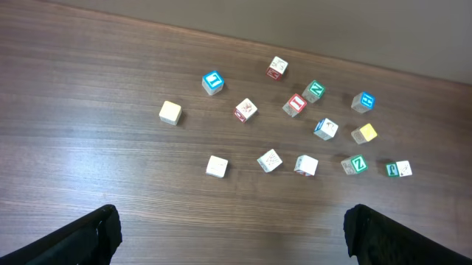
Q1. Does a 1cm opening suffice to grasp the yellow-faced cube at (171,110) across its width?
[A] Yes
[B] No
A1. [B] No

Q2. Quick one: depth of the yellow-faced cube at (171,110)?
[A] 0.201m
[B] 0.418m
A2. [B] 0.418m

